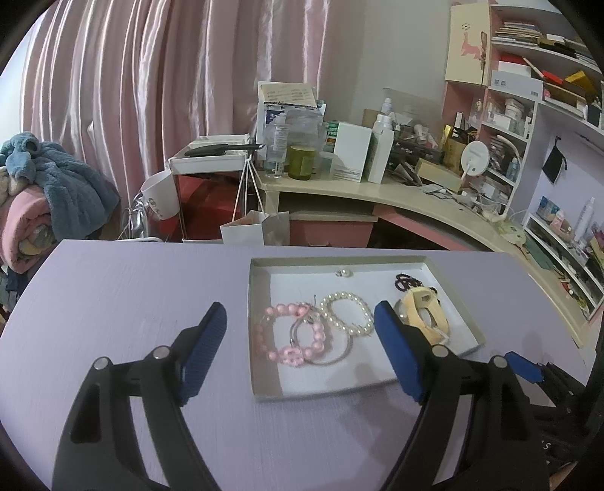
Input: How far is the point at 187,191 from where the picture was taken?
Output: 62 cm
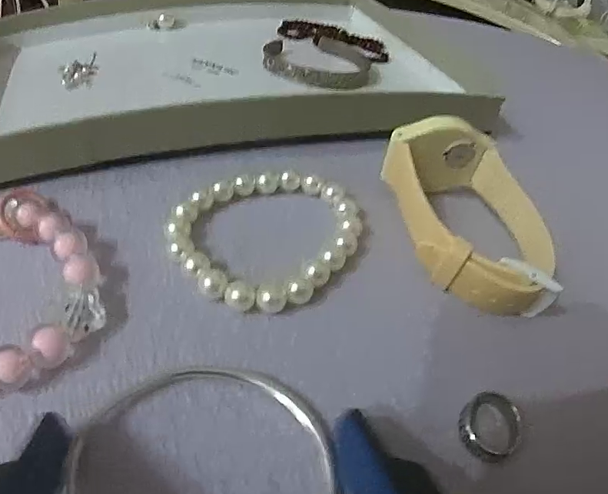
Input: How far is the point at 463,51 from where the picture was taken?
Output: 38 cm
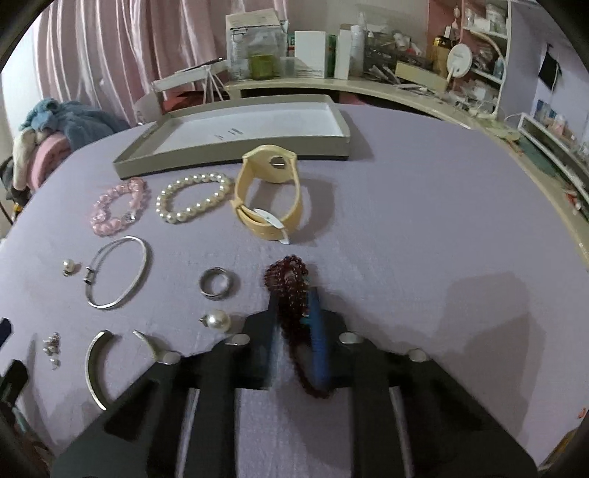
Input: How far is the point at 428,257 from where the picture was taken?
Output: 15 cm
